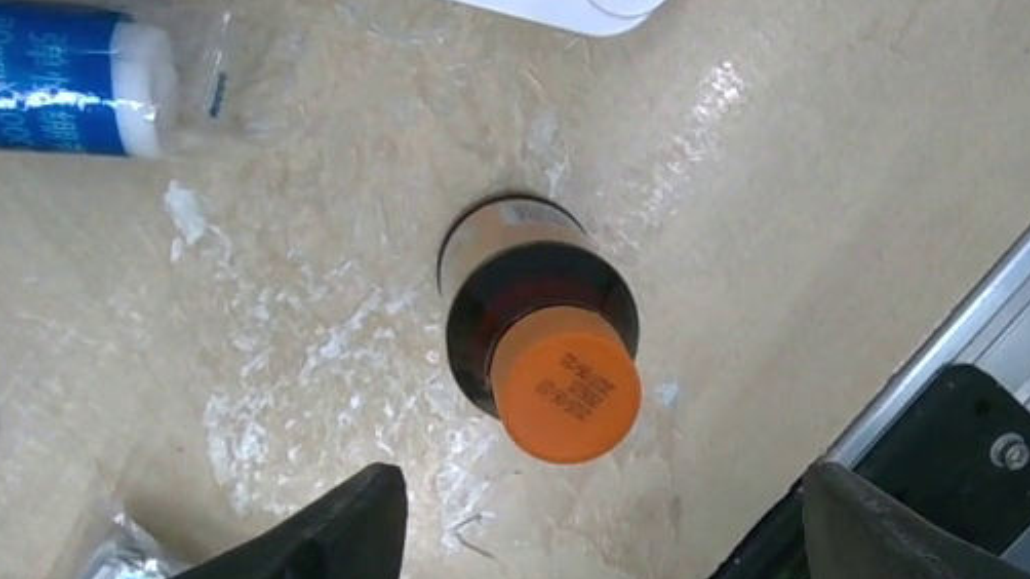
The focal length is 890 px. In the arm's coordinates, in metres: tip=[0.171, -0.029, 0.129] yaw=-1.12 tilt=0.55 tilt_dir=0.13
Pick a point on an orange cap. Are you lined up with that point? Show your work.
Orange cap: pixel (563, 376)
Spot straight below the gripper: (577, 414)
Gap right in the picture ≈ -0.003 m
Gap up in the picture ≈ 0.008 m
Picture right, in the arm's axes = (cos(yaw), sin(yaw)) = (cos(-1.12), sin(-1.12)) = (0.436, -0.900)
Picture up, in the arm's axes = (-sin(yaw), cos(yaw)) = (0.900, 0.436)
Move = gap right × picture right + gap up × picture up = -0.003 × (0.436, -0.900) + 0.008 × (0.900, 0.436) = (0.006, 0.006) m
New position = tip + move = (0.171, -0.029) + (0.006, 0.006) = (0.177, -0.023) m
Distance to move = √(0.006² + 0.006²) = 0.008 m
Lined up (within 0.02 m)? 0.008 < 0.02, so yes
